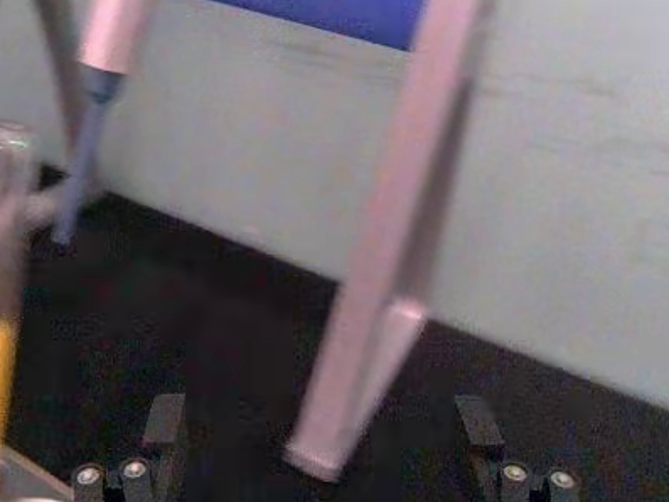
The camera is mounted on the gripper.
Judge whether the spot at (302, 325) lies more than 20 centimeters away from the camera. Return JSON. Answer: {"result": true}
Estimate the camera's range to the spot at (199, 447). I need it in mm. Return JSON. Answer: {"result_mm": 338}
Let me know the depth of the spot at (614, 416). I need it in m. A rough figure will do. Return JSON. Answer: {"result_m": 0.42}
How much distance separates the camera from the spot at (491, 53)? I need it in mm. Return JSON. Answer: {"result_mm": 396}
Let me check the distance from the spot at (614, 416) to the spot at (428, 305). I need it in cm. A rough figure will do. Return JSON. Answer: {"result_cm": 13}
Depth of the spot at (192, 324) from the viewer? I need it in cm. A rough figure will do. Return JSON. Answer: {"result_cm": 42}
